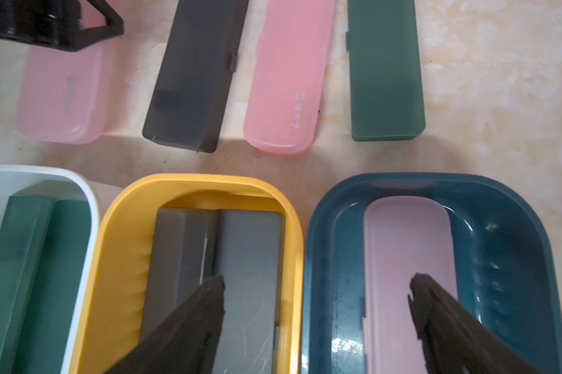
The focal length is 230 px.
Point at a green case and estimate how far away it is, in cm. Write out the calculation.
Position in the image: (382, 35)
Edges: (348, 52), (418, 47)
Size in the image = sqrt((418 - 348)^2 + (52 - 47)^2) = 70 px
Physical size ≈ 7.1 cm
Depth = focal length * physical size / size in the image = 230 * 7.1 / 70 = 23.3 cm
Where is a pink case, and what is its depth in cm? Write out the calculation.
Position in the image: (295, 39)
Edges: (257, 49), (326, 61)
Size in the image = sqrt((326 - 257)^2 + (61 - 49)^2) = 70 px
Physical size ≈ 7.9 cm
Depth = focal length * physical size / size in the image = 230 * 7.9 / 70 = 26.0 cm
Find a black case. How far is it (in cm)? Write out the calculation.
Position in the image: (189, 99)
Edges: (166, 49), (235, 66)
Size in the image = sqrt((235 - 166)^2 + (66 - 49)^2) = 71 px
Physical size ≈ 7.8 cm
Depth = focal length * physical size / size in the image = 230 * 7.8 / 71 = 25.3 cm
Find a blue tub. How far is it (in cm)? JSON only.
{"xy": [504, 264], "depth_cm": 18.7}
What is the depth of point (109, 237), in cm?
18.8
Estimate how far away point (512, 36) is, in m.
0.258
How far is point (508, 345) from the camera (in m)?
0.181
